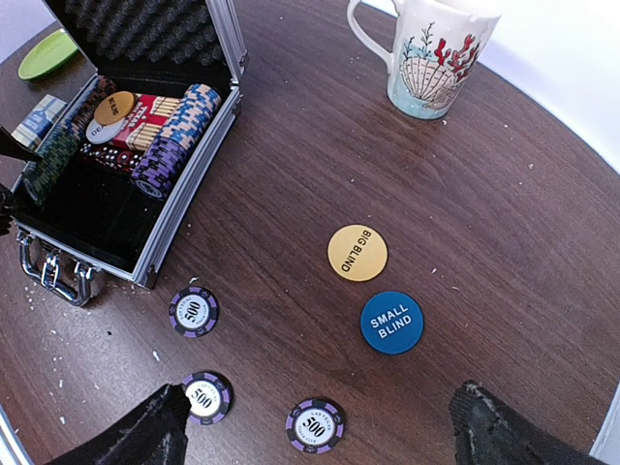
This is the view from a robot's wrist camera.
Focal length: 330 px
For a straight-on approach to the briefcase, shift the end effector 17.9 cm to the left and 15.2 cm up.
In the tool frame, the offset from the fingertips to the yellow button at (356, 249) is 3.1 cm to the right, 3.1 cm down and 17.0 cm forward.
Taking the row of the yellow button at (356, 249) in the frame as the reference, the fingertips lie below it.
